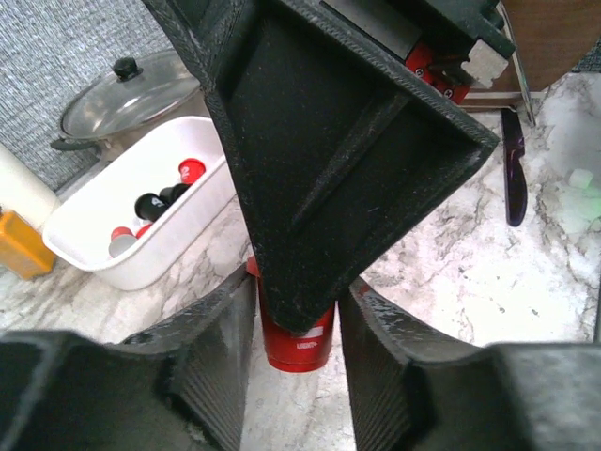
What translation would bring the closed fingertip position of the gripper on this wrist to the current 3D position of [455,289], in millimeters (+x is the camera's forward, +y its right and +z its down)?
(164, 140, 36)

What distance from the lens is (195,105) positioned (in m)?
0.547

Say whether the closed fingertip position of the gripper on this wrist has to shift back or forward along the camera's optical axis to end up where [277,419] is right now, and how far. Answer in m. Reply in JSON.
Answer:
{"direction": "forward", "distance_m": 0.131}

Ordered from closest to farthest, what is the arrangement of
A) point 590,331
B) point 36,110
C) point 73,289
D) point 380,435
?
1. point 380,435
2. point 590,331
3. point 73,289
4. point 36,110

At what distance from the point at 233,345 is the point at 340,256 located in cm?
3.8

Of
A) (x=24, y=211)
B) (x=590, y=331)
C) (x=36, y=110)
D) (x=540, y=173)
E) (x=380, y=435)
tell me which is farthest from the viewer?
(x=36, y=110)

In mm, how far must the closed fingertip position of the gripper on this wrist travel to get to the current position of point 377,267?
215

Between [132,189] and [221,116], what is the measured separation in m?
0.467

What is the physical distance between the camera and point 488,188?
37.8 cm

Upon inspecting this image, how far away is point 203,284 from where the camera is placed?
39.0 cm

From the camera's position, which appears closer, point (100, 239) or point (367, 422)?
point (367, 422)

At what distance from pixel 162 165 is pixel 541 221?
47.2 centimetres

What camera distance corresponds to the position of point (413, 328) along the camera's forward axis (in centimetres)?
8.3

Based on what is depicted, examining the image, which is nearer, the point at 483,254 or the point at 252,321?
the point at 252,321

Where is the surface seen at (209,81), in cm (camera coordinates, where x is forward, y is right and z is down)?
(8.0, -2.0, -3.2)

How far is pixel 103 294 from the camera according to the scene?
418 millimetres

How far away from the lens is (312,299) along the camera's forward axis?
0.113 meters

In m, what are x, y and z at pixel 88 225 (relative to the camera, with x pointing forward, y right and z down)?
(0.466, -0.270, -0.002)

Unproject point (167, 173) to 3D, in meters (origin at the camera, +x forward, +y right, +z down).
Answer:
(0.534, -0.193, -0.078)

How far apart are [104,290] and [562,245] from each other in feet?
1.540

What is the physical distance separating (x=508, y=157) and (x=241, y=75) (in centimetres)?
39.5

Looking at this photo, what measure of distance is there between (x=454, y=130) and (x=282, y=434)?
26.5 cm

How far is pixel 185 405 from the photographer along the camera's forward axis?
6.1cm

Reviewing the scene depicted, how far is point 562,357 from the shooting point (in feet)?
0.108

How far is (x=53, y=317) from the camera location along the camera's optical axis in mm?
415

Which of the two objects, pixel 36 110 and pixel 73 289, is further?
pixel 36 110

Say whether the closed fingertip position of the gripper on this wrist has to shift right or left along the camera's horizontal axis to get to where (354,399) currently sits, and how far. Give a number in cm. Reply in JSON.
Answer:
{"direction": "right", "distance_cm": 2.1}
